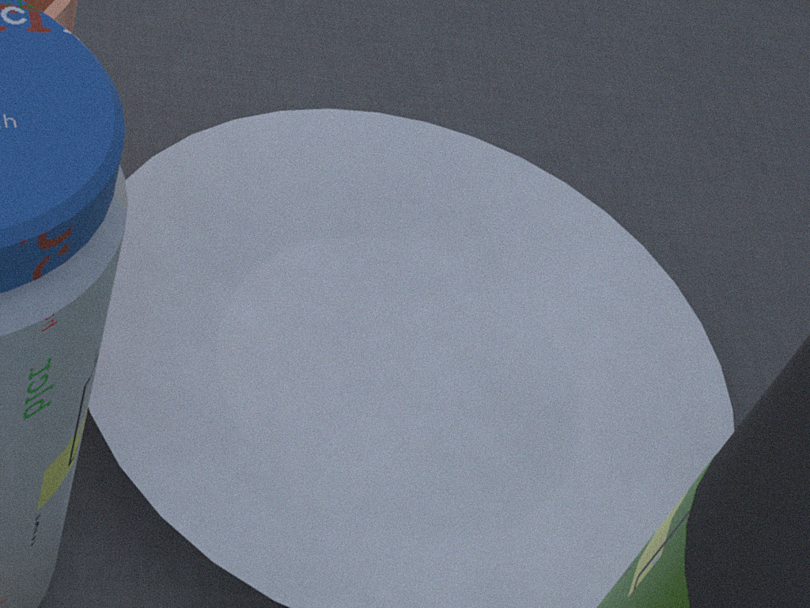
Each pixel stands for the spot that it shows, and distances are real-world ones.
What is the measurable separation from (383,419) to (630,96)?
216 millimetres

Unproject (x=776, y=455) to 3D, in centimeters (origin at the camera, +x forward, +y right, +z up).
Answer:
(17.4, 4.7, -1.9)

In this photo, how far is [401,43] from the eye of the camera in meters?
0.525

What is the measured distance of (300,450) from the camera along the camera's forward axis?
0.377 metres

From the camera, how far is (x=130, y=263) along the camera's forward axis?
1.274ft

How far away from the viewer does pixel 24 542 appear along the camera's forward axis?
284mm

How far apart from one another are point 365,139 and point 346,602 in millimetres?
175

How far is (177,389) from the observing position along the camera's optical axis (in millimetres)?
372

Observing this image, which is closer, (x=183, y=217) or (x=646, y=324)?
(x=183, y=217)

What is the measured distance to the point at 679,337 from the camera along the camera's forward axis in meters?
0.432

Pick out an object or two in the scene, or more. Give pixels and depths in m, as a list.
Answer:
- plate (398,367): 0.408 m

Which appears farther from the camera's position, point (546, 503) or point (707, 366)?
point (707, 366)

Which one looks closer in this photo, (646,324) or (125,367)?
(125,367)

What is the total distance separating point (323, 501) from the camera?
368 mm

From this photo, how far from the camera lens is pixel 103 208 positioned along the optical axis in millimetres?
232

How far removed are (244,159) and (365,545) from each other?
0.450 feet

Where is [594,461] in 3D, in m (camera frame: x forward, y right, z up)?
(0.403, 0.056, -0.046)

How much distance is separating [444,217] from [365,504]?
11.8 cm
